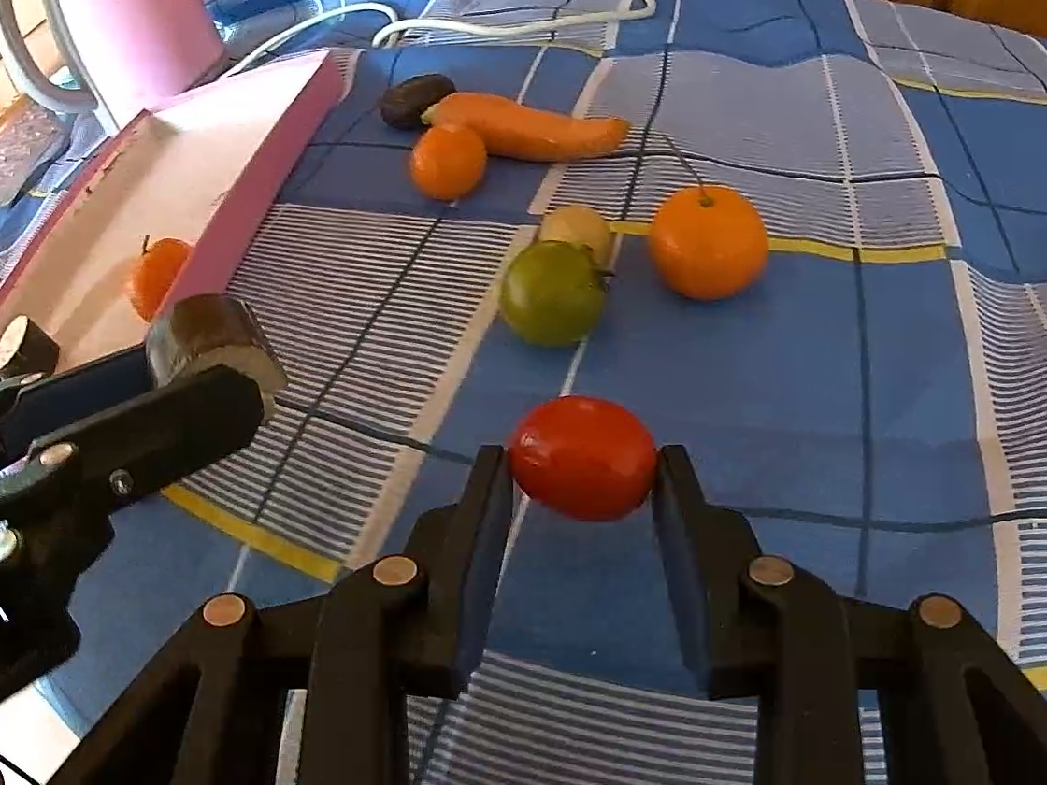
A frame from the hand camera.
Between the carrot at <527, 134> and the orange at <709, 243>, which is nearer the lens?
The orange.
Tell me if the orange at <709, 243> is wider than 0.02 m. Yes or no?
Yes.
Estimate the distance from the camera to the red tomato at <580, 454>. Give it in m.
About 0.107 m.
